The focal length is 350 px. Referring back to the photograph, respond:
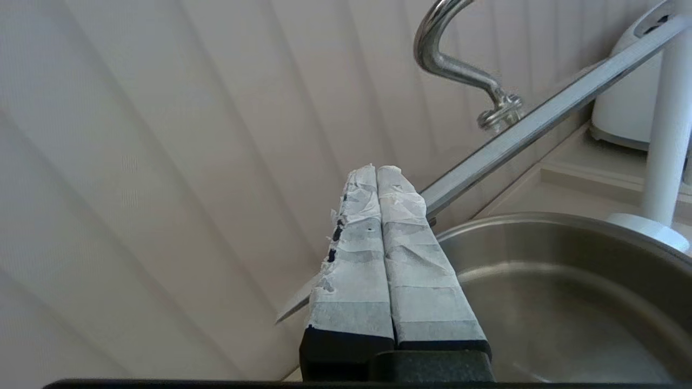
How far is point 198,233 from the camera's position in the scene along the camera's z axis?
0.35 m

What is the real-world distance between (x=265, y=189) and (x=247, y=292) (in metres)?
0.12

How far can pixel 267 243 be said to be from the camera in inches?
15.65

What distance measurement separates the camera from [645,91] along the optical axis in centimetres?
53.4

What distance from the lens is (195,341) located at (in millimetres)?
385

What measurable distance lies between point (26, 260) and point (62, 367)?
0.367 ft

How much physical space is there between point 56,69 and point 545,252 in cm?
51.0

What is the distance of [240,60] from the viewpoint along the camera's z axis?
321mm

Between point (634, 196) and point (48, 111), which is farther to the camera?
point (634, 196)

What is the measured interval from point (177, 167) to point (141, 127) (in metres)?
0.04

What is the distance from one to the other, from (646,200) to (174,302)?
55.5 cm

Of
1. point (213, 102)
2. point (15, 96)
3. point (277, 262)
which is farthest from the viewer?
point (277, 262)

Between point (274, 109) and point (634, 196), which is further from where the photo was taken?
point (634, 196)

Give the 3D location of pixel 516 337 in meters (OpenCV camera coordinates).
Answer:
(0.195, 0.161, 0.406)

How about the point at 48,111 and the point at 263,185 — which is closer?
the point at 48,111

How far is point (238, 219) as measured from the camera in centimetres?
36.8

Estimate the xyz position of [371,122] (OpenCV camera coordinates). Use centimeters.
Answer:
(2.7, -9.2, 42.6)

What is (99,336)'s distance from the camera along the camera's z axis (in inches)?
12.84

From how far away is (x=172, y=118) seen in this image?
305mm

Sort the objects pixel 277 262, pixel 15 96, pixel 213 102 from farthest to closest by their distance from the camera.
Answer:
pixel 277 262, pixel 213 102, pixel 15 96

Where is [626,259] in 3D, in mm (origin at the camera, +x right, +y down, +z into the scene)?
(285, 62, 358)

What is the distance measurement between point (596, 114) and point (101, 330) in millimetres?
784

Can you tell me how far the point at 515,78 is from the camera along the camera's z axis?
54.0 cm
